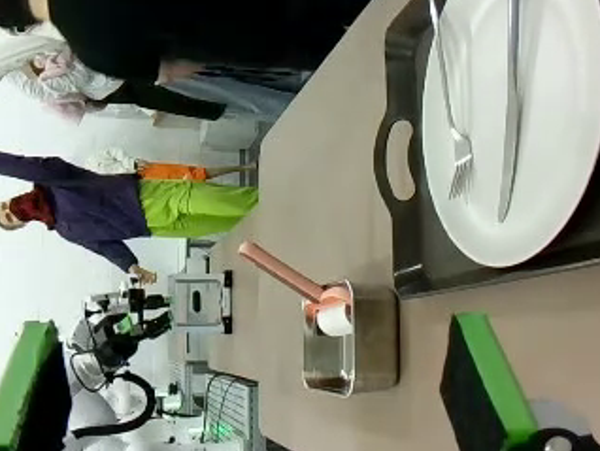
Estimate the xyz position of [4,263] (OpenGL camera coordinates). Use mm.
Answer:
(-2427, -351, -5297)

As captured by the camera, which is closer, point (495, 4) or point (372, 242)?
point (495, 4)

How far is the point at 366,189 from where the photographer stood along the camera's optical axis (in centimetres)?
82.9

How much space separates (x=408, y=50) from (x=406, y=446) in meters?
0.410

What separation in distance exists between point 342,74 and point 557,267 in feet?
1.856

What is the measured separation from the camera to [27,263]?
5.372 meters

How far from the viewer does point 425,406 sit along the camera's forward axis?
0.650 meters

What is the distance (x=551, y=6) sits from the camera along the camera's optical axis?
1.450 feet

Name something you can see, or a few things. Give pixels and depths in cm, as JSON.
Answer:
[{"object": "fork", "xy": [444, 95], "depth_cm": 59.6}, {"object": "knife", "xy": [512, 55], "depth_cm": 48.7}]

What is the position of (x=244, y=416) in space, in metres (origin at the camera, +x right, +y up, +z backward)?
(-0.193, -0.685, -2.387)

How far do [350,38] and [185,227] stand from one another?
2.765 m

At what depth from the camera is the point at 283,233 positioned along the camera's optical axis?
1.205 meters

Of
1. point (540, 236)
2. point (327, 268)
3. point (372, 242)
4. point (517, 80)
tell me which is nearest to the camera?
point (540, 236)

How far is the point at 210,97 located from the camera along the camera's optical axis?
10.086 ft

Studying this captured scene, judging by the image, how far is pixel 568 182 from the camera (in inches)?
16.56

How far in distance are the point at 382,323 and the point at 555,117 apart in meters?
0.330

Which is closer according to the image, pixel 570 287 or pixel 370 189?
pixel 570 287

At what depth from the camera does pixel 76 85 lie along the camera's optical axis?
2.795m
